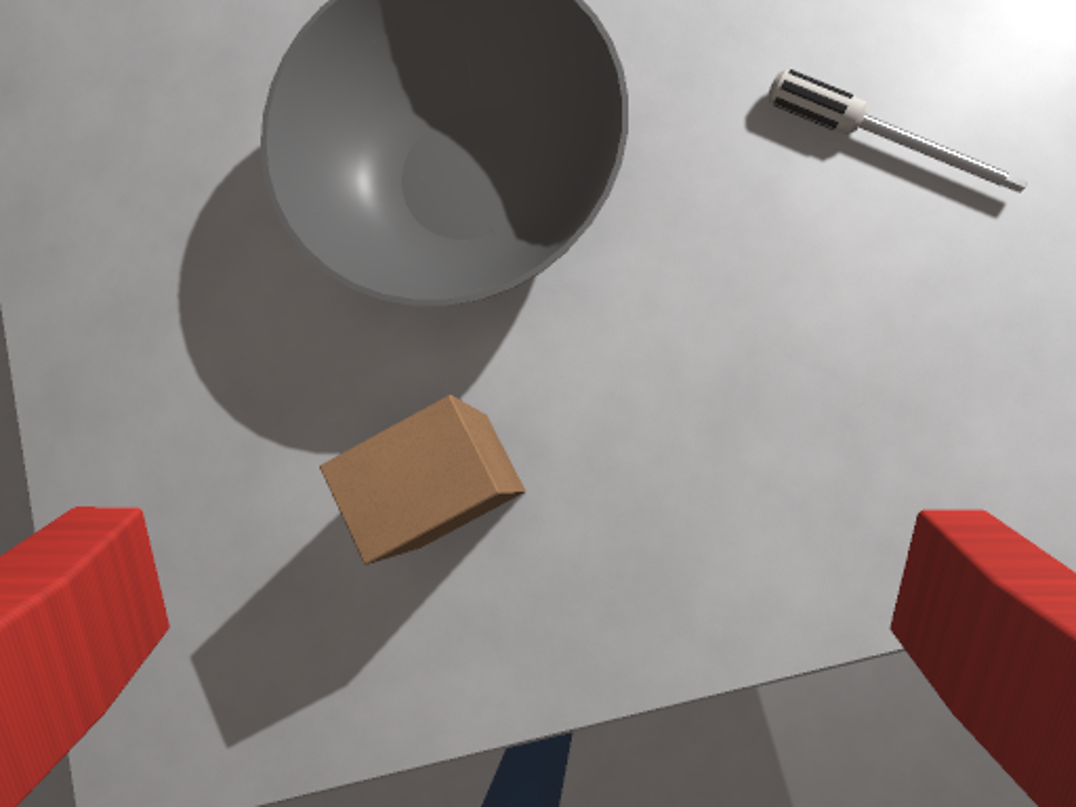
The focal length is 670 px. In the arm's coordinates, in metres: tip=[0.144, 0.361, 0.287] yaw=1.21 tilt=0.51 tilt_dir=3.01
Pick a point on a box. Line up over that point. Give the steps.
Box: at (421, 480)
Spot straight below the gripper: (593, 510)
Gap right in the picture ≈ -0.069 m
Gap up in the picture ≈ 0.015 m
Picture right, in the arm's axes = (cos(yaw), sin(yaw)) = (cos(1.21), sin(1.21)) = (0.353, 0.936)
Picture up, in the arm's axes = (-sin(yaw), cos(yaw)) = (-0.936, 0.353)
Move = gap right × picture right + gap up × picture up = -0.069 × (0.353, 0.936) + 0.015 × (-0.936, 0.353) = (-0.038, -0.059) m
New position = tip + move = (0.144, 0.361) + (-0.038, -0.059) = (0.106, 0.302) m
Distance to move = √((-0.038)² + (-0.059)²) = 0.070 m
Already lined up (within 0.02 m)? 0.070 ≥ 0.02, so no
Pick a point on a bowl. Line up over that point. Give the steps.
Bowl: at (444, 141)
Spot straight below the gripper: (593, 510)
Gap right in the picture ≈ -0.083 m
Gap up in the picture ≈ 0.205 m
Picture right, in the arm's axes = (cos(yaw), sin(yaw)) = (cos(1.21), sin(1.21)) = (0.353, 0.936)
Picture up, in the arm's axes = (-sin(yaw), cos(yaw)) = (-0.936, 0.353)
Move = gap right × picture right + gap up × picture up = -0.083 × (0.353, 0.936) + 0.205 × (-0.936, 0.353) = (-0.221, -0.005) m
New position = tip + move = (0.144, 0.361) + (-0.221, -0.005) = (-0.077, 0.356) m
Distance to move = √((-0.221)² + (-0.005)²) = 0.221 m
Already lined up (within 0.02 m)? 0.221 ≥ 0.02, so no
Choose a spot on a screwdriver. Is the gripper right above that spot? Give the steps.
Screwdriver: at (856, 116)
Spot straight below the gripper: (593, 510)
Gap right in the picture ≈ 0.133 m
Gap up in the picture ≈ 0.199 m
Picture right, in the arm's axes = (cos(yaw), sin(yaw)) = (cos(1.21), sin(1.21)) = (0.353, 0.936)
Picture up, in the arm's axes = (-sin(yaw), cos(yaw)) = (-0.936, 0.353)
Move = gap right × picture right + gap up × picture up = 0.133 × (0.353, 0.936) + 0.199 × (-0.936, 0.353) = (-0.139, 0.195) m
New position = tip + move = (0.144, 0.361) + (-0.139, 0.195) = (0.005, 0.556) m
Distance to move = √((-0.139)² + 0.195²) = 0.239 m
Lined up (within 0.02 m)? 0.239 ≥ 0.02, so no
